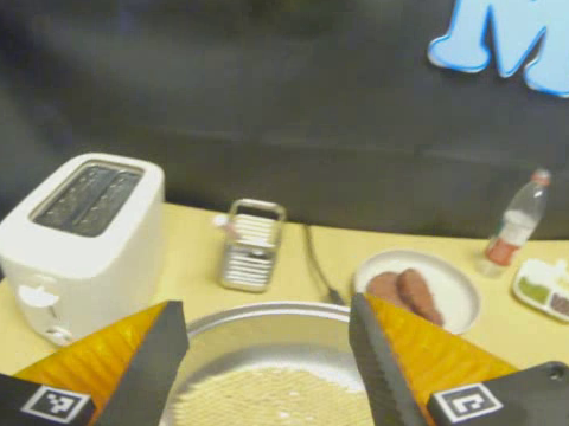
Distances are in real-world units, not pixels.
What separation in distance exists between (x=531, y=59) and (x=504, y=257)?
42.6cm

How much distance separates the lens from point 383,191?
2.321 feet

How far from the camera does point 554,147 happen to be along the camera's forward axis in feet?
2.145

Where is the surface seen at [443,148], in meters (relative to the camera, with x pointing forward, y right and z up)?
(0.654, 0.300, 0.125)

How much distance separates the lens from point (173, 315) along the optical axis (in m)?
0.146

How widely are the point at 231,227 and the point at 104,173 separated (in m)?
0.182

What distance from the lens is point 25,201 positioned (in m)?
0.350

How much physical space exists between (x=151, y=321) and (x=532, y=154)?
798mm

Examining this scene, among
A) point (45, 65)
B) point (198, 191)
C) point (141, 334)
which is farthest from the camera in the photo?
point (198, 191)

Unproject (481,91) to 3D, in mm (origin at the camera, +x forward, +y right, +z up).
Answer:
(582, 362, 228)

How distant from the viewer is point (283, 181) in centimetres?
68.7

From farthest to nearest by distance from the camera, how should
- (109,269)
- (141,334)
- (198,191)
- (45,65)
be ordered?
(198,191), (45,65), (109,269), (141,334)

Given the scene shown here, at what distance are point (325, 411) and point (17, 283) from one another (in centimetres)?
33.8

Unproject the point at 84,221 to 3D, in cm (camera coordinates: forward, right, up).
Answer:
(35.8, -20.7, -1.9)

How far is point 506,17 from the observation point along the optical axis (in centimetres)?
50.1

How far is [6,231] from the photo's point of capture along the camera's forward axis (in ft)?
0.990

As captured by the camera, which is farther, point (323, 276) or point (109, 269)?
point (323, 276)

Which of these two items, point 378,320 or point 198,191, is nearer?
point 378,320

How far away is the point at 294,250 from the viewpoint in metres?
0.657

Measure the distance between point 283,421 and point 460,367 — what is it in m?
0.301

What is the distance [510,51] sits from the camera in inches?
21.35

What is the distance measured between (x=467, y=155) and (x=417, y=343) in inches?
25.72

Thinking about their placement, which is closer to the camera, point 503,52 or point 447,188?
point 503,52
